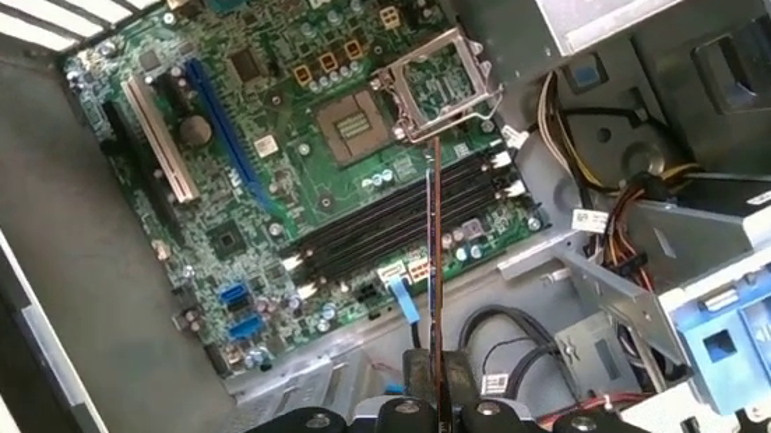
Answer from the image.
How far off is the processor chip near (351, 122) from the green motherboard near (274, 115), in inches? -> about 2.0 in
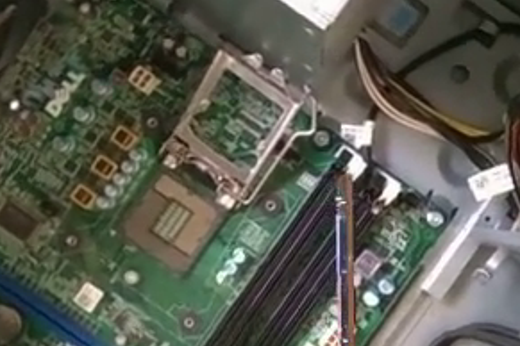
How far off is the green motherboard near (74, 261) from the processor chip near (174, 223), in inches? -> about 2.2 in
